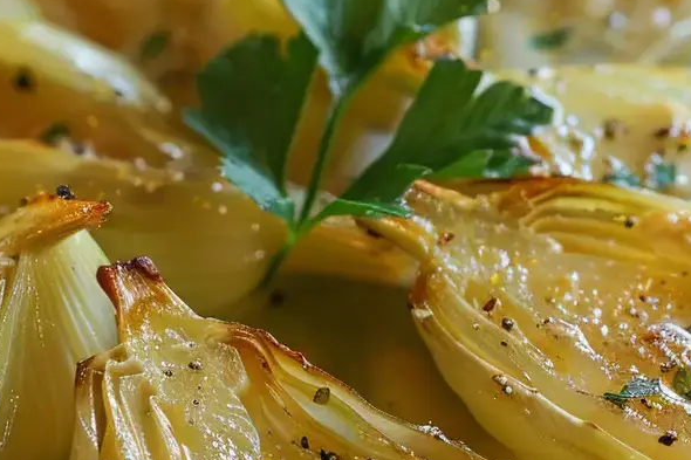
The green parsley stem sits 250 millimetres from the camera.
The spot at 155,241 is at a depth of 254 millimetres.
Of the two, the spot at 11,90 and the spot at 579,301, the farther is the spot at 11,90.
